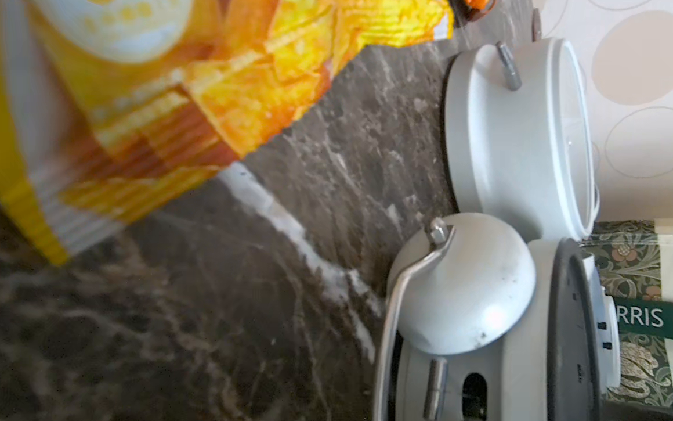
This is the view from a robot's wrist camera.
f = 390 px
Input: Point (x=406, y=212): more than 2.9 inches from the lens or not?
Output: Yes.
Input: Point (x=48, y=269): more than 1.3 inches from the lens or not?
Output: Yes.
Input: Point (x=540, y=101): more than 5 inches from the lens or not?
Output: Yes.
